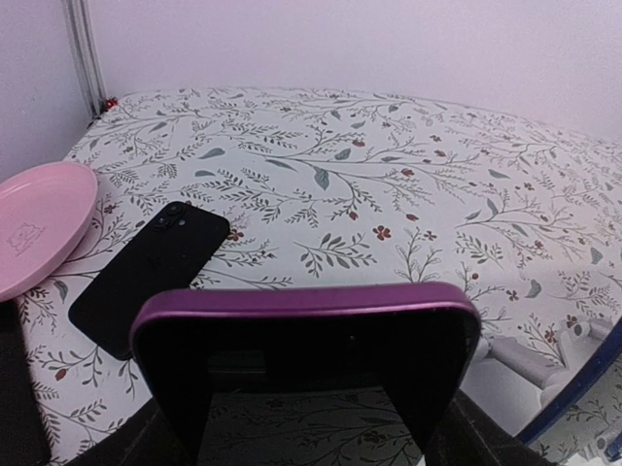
<question>In this image, is the point at <564, 229> over 60 centimeters away from the camera? (Y/N)</question>
<answer>N</answer>
<question>Find the depth of the point at <50, 170>. Answer in cm. Digits only.</question>
<answer>29.7</answer>
<question>closest to cam between the point at <205, 215> and the point at <385, 72>?</question>
<answer>point at <205, 215></answer>
<question>In terms of distance to the camera, which is greater: the point at <79, 391> or the point at <259, 243>?</question>
<answer>point at <259, 243></answer>
